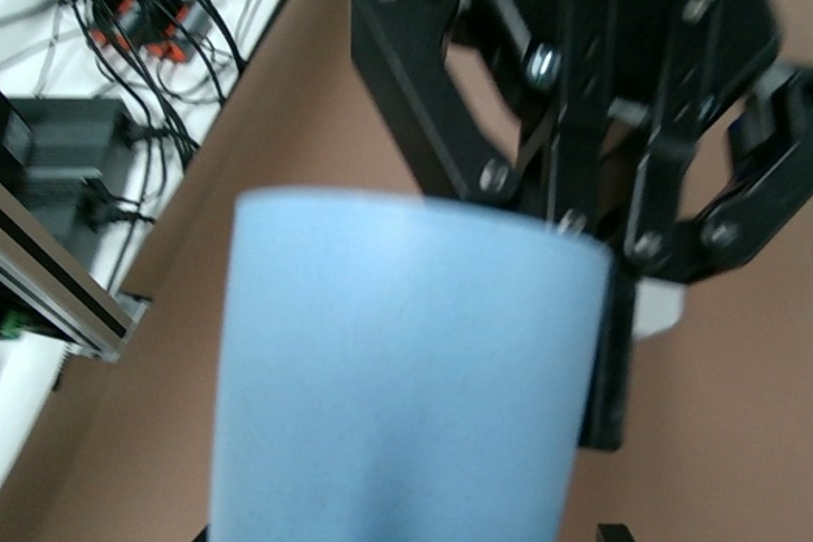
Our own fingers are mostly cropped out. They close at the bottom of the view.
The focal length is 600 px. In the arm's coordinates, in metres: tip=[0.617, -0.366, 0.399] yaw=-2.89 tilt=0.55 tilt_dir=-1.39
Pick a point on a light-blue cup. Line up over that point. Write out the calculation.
Light-blue cup: at (408, 350)
Going straight down, the gripper lands at: (421, 534)
Error right in the picture ≈ 0.000 m
Error up in the picture ≈ 0.013 m
Picture right, in the arm's axes = (cos(yaw), sin(yaw)) = (cos(-2.89), sin(-2.89)) = (-0.969, -0.249)
Picture up, in the arm's axes = (-sin(yaw), cos(yaw)) = (0.249, -0.969)
Move = error right * picture right + error up * picture up = 0.000 * (-0.969, -0.249) + 0.013 * (0.249, -0.969) = (0.003, -0.013) m
Target = tip + move = (0.617, -0.366) + (0.003, -0.013) = (0.620, -0.379) m
Length of the move = sqrt(0.003^2 + (-0.013)^2) = 0.013 m
Lined up before the move (within 0.02 m)? 0.013 < 0.02, so yes
